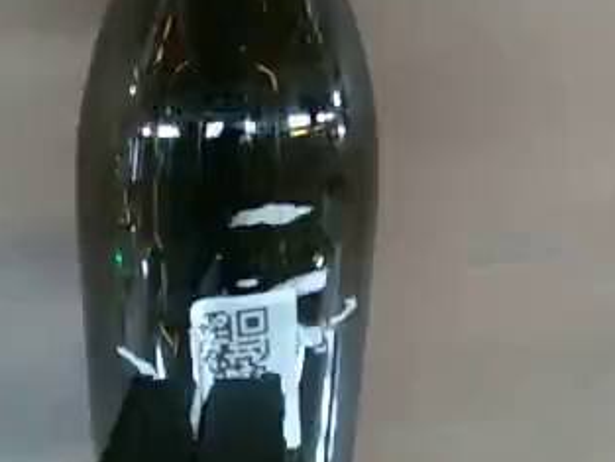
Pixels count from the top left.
From the lens, the small white printed label @ (248, 343) is about 192 mm away.
Taking depth into account, the bottle @ (230, 91) and the small white printed label @ (248, 343) are 63 mm apart.
Comparing how far the point at (496, 307) and the bottle @ (230, 91) are from the camera, the farther is the point at (496, 307).
Measured from the camera, the point at (287, 201) is 188 mm away.
Looking at the point at (509, 134) and the point at (460, 358), the camera sits closer to the point at (509, 134).
The distance of the point at (509, 134) from the point at (460, 358) is about 97 mm.
